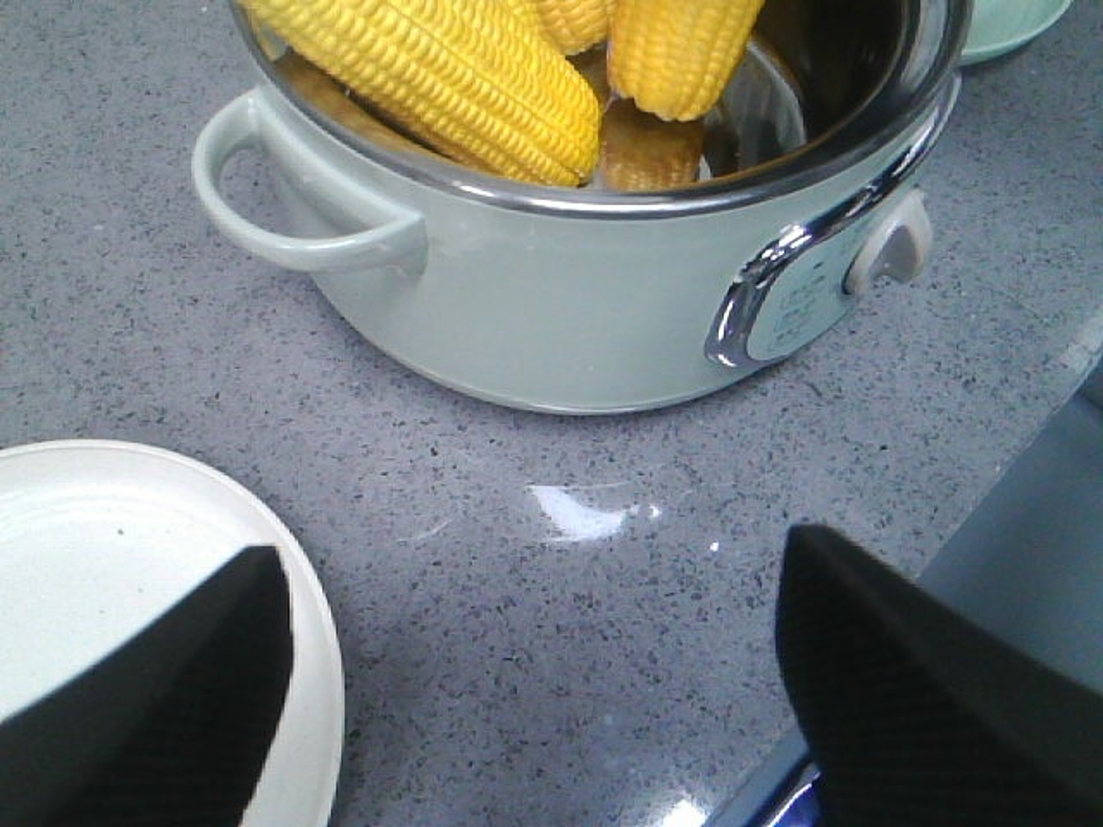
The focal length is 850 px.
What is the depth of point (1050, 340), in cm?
37.3
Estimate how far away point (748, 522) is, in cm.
32.6
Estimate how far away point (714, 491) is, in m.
0.332
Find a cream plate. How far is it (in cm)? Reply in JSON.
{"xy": [112, 526], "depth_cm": 30.2}
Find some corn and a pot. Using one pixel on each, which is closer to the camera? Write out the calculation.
Corn: pixel (676, 50), depth ≈ 32.1 cm
Pot: pixel (592, 300), depth ≈ 25.4 cm
Compare the depths: 25.4 < 32.1
Answer: pot
